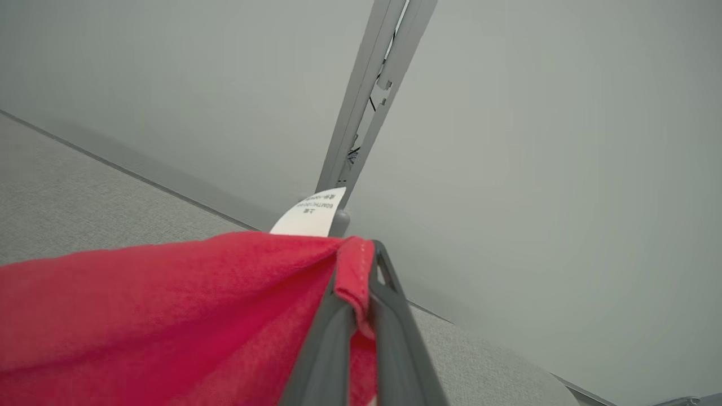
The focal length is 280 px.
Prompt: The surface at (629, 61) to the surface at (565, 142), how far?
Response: about 10.8 cm

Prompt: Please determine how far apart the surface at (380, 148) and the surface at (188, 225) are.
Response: about 30.5 cm

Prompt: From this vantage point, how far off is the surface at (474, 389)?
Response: about 27.2 cm

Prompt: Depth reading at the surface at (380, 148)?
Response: about 46.6 cm

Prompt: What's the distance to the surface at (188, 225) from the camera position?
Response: about 29.1 cm

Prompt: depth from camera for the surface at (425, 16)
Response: about 34.1 cm

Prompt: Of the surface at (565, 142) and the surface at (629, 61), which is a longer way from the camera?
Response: the surface at (565, 142)

